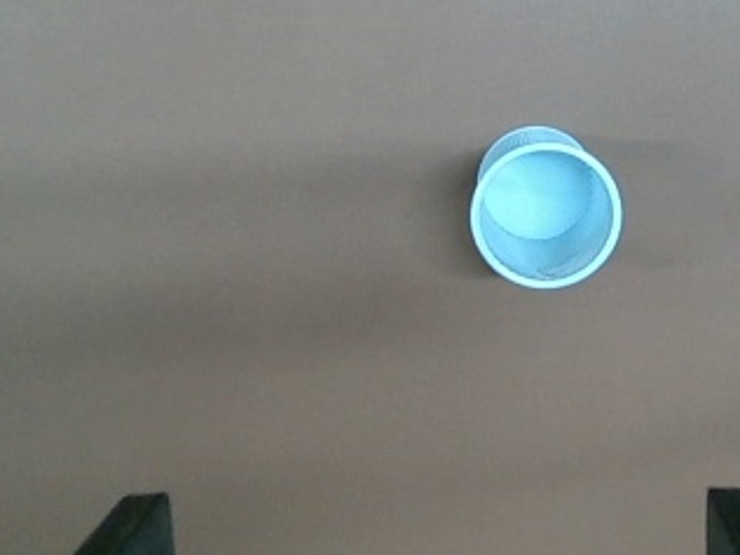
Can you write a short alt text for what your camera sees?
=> A light blue mesh cup stands alone on a plain brownish surface, with dark gripper tips at the bottom corners.
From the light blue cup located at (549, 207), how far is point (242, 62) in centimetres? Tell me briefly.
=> Best guess: 23.3 centimeters.
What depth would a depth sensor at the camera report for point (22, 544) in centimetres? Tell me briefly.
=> Around 74.5 centimeters.
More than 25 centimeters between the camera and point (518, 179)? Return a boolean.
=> true
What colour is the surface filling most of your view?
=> The surface is a dull greyish brown.
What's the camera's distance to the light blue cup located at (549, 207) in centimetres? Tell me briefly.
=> It's about 61.9 centimeters away.
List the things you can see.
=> Round mesh cup, plain surface, two dark gripper tips
